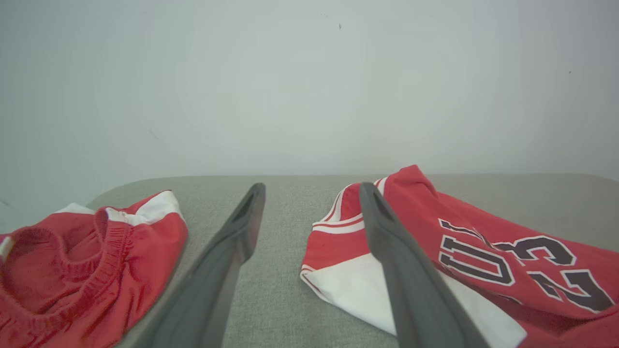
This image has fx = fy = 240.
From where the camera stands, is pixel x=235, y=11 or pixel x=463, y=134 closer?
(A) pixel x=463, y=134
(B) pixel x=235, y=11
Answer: B
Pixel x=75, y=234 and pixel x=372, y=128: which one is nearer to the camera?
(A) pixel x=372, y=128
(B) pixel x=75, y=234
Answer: B
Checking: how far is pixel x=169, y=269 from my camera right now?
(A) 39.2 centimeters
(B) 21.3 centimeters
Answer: B
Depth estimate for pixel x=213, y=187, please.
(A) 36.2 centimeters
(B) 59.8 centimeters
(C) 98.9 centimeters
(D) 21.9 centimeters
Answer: A
